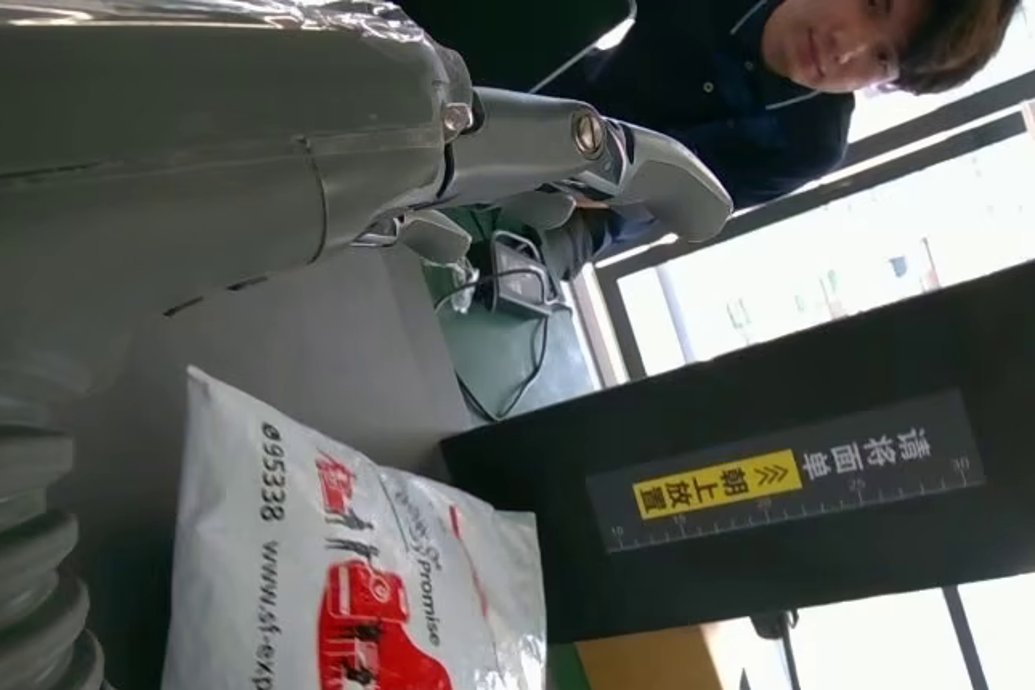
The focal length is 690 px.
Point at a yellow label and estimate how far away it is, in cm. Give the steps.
Pixel: (758, 477)
Endpoints: (637, 502), (796, 469)
Span in the image = √((796 − 637)² + (502 − 469)²) = 162 px
True span ≈ 8.7 cm
Distance from the camera = focal length × true span ÷ span in the image = 690 × 8.7 ÷ 162 = 37.1 cm
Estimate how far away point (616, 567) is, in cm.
40.2
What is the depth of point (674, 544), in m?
0.385
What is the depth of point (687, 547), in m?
0.382
